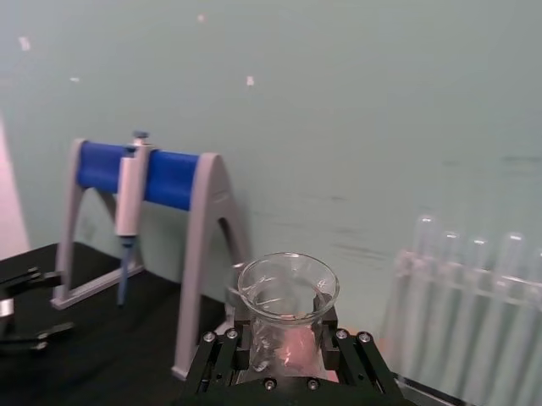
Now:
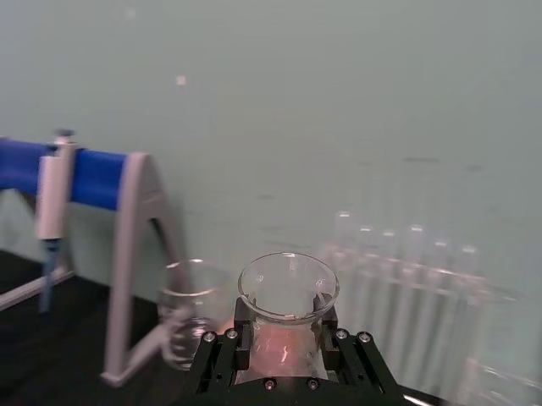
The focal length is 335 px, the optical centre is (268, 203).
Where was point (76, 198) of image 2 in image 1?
[149, 197]
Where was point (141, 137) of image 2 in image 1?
[209, 138]
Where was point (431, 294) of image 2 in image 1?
[528, 311]
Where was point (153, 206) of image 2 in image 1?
[222, 206]
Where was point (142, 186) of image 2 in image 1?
[213, 186]
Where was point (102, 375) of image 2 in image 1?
[173, 368]
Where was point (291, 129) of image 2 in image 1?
[366, 127]
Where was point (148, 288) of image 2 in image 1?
[213, 287]
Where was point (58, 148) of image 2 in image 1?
[135, 149]
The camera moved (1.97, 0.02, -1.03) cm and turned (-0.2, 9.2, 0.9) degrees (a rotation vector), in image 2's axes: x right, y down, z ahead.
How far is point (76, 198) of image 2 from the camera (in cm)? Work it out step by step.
Same point in image 1: (149, 197)
Lens distortion: small
With the camera's turn undone = (149, 197) rotated by (0.2, -9.2, -0.9) degrees = (84, 198)
Shift in x = 84 - 76 = 8 px, too small to triangulate
Depth: about 42.4 cm
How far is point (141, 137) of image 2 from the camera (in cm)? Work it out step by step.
Same point in image 1: (209, 138)
Lens distortion: small
With the camera's turn undone = (209, 138) rotated by (0.2, -9.2, -0.9) degrees = (150, 135)
Shift in x = 150 - 141 = 9 px, too small to triangulate
Depth: about 49.4 cm
